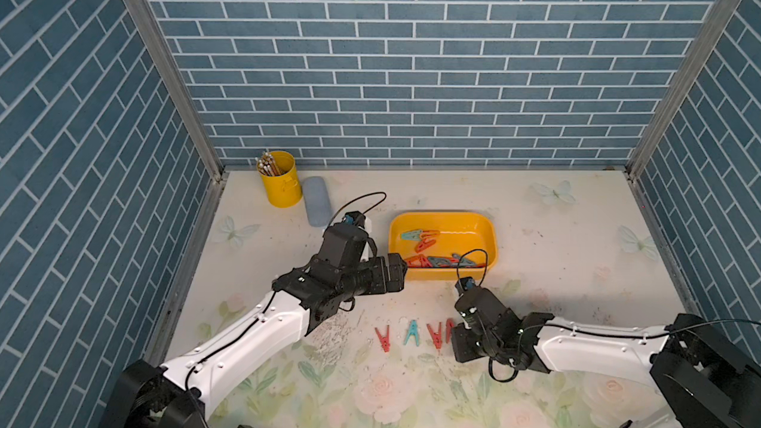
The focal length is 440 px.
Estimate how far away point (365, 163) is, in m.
1.268
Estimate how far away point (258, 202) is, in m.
1.158
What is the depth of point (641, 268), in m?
1.027
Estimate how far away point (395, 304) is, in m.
0.973
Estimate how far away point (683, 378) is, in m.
0.452
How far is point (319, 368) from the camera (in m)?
0.879
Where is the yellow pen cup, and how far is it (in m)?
(284, 189), 1.077 m
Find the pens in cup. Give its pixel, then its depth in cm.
(266, 165), 100.0 cm
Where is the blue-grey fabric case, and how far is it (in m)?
(318, 203), 1.125 m
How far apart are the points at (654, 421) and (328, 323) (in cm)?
61.2
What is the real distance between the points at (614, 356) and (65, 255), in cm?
83.5
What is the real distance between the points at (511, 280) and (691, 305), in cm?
43.4
